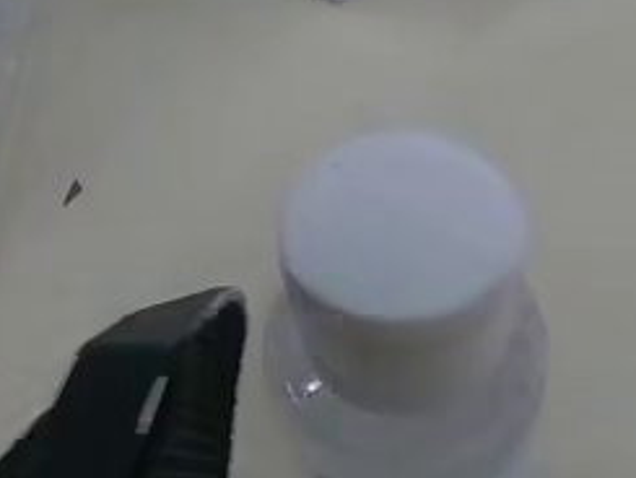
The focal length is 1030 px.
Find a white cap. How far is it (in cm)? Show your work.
Position in the image: (403, 229)
Edges: (403, 133), (403, 409)
Size in the image = 409 − 133 = 276 px
True size ≈ 2.5 cm
Depth = focal length × true size ÷ size in the image = 1030 × 2.5 ÷ 276 = 9.3 cm
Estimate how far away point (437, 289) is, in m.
0.085
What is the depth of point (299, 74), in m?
0.243
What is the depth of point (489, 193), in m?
0.089
